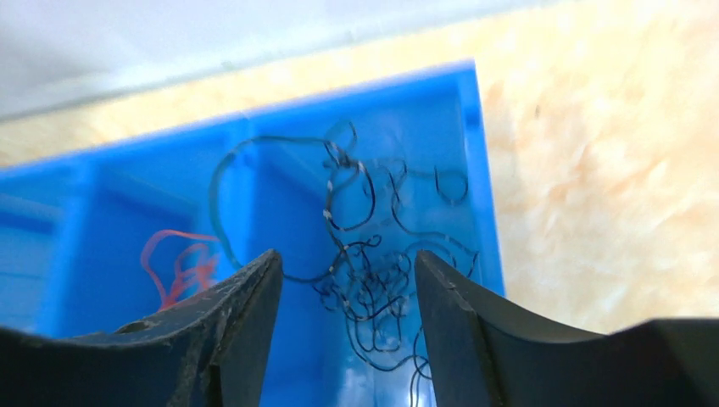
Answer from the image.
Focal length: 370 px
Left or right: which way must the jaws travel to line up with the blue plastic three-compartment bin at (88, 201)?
left
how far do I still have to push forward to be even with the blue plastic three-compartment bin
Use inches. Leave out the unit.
4.2
